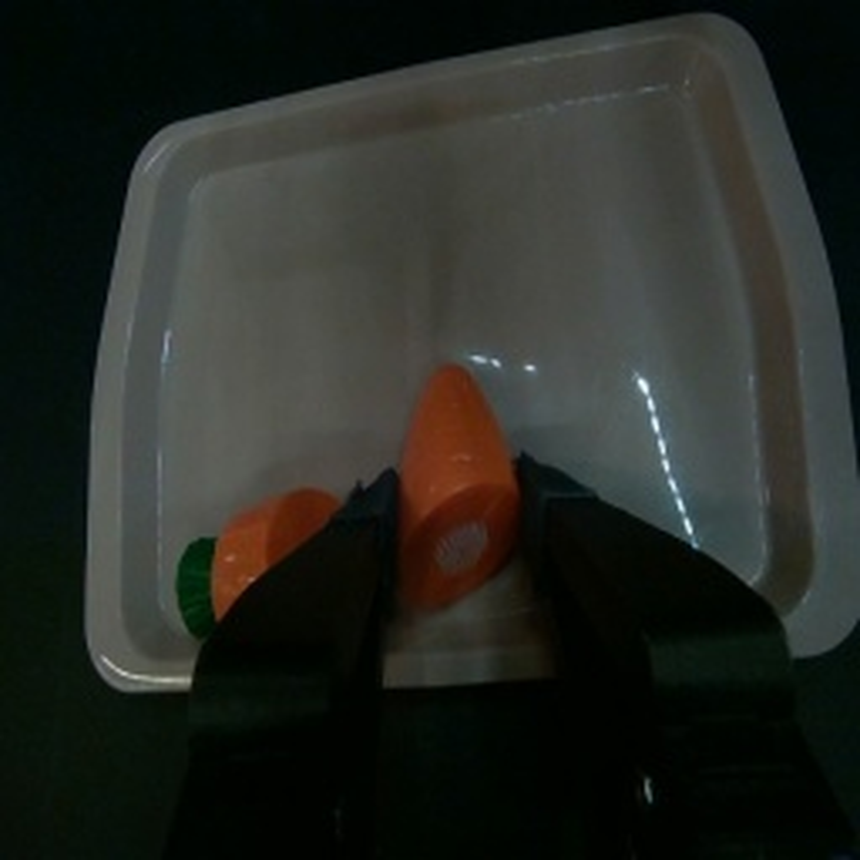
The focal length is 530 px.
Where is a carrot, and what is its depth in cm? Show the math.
Position in the image: (458, 485)
Edges: (401, 487), (515, 487)
Size in the image = 515 - 401 = 114 px
Actual size ~ 2.8 cm
Depth = focal length * actual size / size in the image = 530 * 2.8 / 114 = 13.0 cm
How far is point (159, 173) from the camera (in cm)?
19.1
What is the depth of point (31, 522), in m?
0.17
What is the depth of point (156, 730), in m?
0.15
